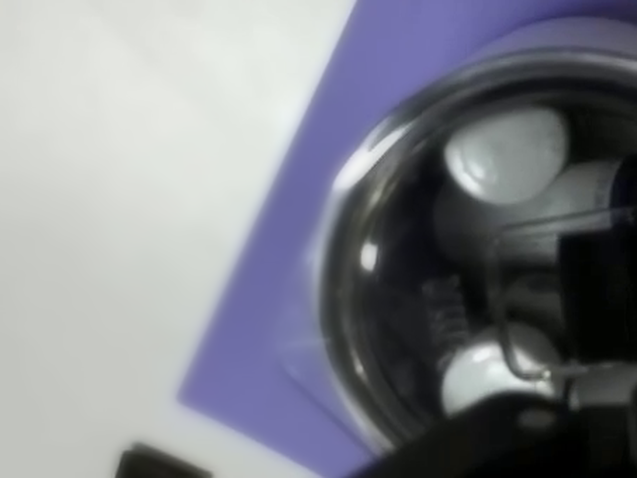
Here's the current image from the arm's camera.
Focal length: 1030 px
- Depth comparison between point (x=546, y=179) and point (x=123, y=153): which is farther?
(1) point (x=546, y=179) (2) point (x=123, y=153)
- 2
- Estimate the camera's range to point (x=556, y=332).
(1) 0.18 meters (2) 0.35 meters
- 1
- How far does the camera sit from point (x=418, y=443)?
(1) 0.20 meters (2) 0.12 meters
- 2
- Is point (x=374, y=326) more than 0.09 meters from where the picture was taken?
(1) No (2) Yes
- 2
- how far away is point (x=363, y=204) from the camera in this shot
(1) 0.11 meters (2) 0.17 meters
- 2
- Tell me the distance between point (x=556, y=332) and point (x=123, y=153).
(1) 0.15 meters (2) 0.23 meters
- 1
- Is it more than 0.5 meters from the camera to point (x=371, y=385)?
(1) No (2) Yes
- 1
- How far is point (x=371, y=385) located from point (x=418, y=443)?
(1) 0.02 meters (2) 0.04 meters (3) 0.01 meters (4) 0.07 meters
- 4
